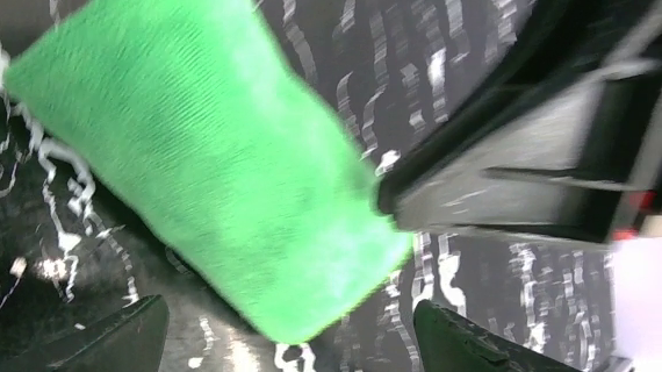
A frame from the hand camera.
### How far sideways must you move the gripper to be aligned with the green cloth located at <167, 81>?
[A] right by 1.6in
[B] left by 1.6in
B

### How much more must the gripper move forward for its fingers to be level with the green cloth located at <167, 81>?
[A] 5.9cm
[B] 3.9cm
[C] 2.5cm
A

